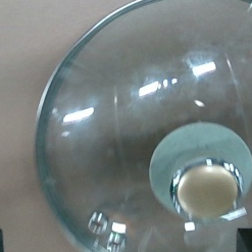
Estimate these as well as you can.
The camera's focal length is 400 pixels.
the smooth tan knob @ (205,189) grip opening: 4cm.
